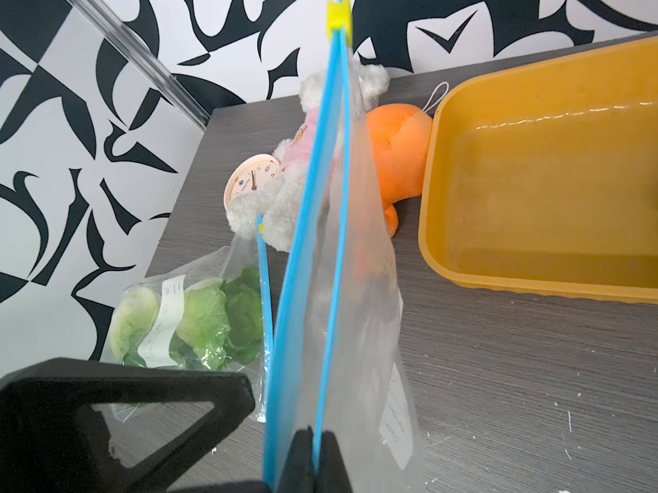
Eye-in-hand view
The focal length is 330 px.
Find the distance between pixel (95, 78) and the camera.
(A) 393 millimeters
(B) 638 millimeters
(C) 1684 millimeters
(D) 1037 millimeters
B

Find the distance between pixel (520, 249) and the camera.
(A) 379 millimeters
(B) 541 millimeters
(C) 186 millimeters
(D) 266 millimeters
A

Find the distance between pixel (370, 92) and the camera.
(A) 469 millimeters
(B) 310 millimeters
A

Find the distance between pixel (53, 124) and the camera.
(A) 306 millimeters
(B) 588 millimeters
B

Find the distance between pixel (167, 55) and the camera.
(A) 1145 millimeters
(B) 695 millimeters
B

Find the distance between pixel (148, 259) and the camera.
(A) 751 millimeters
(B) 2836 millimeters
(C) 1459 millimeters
A

